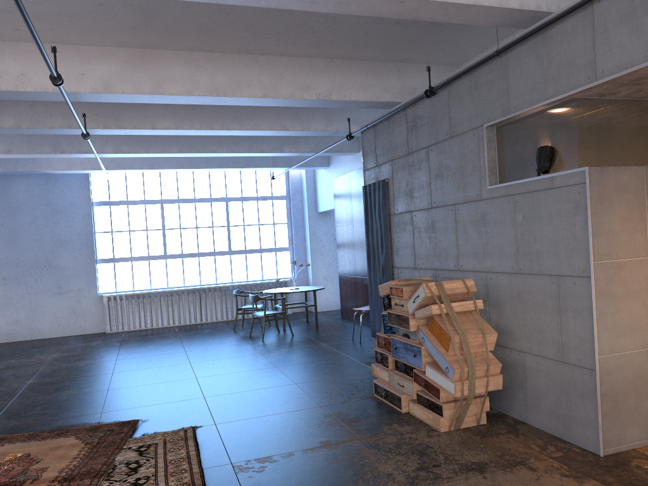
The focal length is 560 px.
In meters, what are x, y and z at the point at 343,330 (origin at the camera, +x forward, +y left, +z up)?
(10.86, 0.09, -1.46)

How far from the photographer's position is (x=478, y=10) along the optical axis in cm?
443

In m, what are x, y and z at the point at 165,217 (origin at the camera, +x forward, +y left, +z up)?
(13.37, 4.35, 0.90)

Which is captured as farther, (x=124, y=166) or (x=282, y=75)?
(x=124, y=166)

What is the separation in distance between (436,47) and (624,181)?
3312 mm

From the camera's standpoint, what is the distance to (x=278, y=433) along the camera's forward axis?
202 inches

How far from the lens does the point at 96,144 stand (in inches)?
374

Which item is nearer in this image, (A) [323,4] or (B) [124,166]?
(A) [323,4]

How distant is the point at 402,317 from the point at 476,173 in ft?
5.16

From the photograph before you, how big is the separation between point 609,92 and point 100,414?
5829 millimetres

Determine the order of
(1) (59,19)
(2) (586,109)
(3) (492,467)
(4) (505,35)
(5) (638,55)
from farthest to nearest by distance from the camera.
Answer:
(4) (505,35) → (1) (59,19) → (2) (586,109) → (3) (492,467) → (5) (638,55)

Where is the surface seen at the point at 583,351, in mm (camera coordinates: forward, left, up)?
(4262, -1790, -732)

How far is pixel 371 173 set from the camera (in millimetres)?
7941

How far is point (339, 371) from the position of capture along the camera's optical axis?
24.3ft

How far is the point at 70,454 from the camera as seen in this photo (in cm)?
482

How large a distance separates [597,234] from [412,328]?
1.88 metres

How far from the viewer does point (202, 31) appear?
5.78 metres

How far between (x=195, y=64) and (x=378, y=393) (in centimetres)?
421

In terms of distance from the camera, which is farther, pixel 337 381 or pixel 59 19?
pixel 337 381

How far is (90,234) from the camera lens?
500 inches

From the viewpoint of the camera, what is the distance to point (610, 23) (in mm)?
3817

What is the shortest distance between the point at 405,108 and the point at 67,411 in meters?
5.25

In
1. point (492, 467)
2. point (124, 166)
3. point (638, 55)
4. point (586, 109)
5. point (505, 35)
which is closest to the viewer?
point (638, 55)
